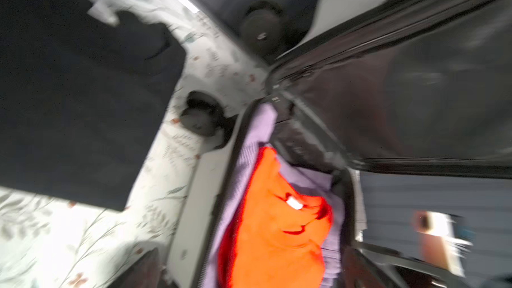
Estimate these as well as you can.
To align with the gripper, the black garment at (x=79, y=80) must be shifted in the image frame to the right.
Left/right direction to push the black garment at (x=79, y=80) to the luggage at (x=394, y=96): right.
